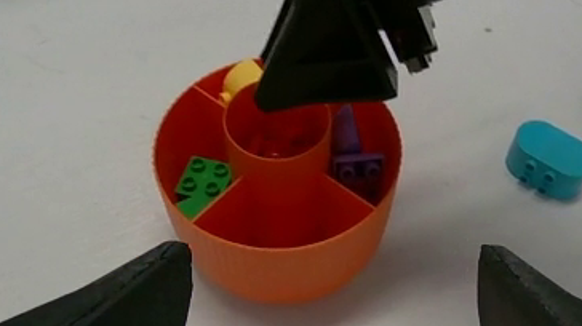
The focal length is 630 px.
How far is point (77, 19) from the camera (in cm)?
56.6
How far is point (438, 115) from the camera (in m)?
0.528
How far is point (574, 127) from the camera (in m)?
0.530
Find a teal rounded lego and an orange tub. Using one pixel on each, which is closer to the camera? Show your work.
Teal rounded lego: pixel (549, 162), depth ≈ 46.8 cm
Orange tub: pixel (287, 235), depth ≈ 41.2 cm
Comparison: 41.2 < 46.8
Closer: orange tub
